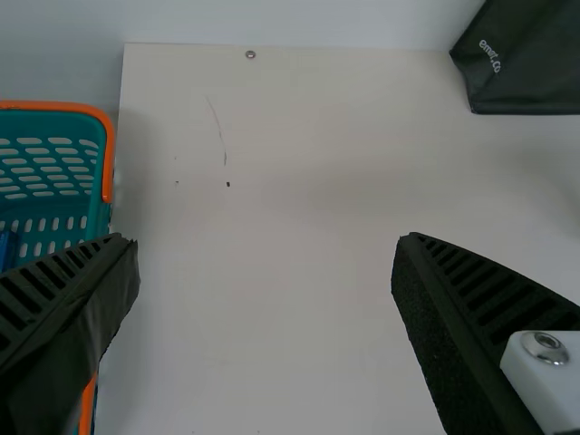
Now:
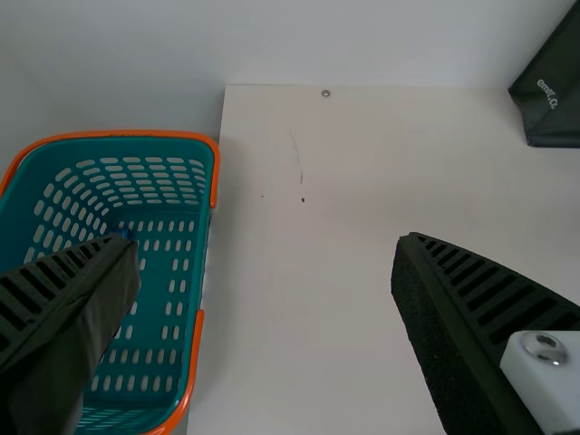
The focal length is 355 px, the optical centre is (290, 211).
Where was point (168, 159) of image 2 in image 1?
[49, 139]
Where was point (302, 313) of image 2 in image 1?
[232, 323]
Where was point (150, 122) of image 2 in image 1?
[32, 93]
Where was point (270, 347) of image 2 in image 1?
[195, 371]
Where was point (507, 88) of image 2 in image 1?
[449, 50]
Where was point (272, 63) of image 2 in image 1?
[181, 16]
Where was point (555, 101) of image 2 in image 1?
[498, 63]
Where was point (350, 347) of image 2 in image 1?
[292, 358]
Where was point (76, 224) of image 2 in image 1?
out of view
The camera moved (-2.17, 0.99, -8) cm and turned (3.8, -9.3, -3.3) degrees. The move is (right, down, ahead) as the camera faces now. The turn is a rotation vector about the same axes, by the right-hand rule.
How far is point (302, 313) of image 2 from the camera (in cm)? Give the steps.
In image 1: (232, 323)
Lens distortion: small
Without the rotation = (232, 323) rotated by (-3.8, 9.3, 3.3) degrees = (282, 346)
Disparity in y = 346 - 313 = 33 px
Pixels from centre = 346 - 211 = 135 px
Depth = (focal length × move down - pixels from centre × move ahead) / disparity = (355 × 0.99 - 135 × (-8)) / 33 = (351.45 - (-1080)) / 33 = 1431.45 / 33 = 43.4 cm
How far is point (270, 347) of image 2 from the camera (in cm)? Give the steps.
In image 1: (195, 371)
Lens distortion: small
Without the rotation = (195, 371) rotated by (-3.8, 9.3, 3.3) degrees = (243, 390)
Disparity in y = 390 - 347 = 43 px
Pixels from centre = 390 - 211 = 179 px
Depth = (focal length × move down - pixels from centre × move ahead) / disparity = (355 × 0.99 - 179 × (-8)) / 43 = (351.45 - (-1432)) / 43 = 1783.45 / 43 = 41.5 cm
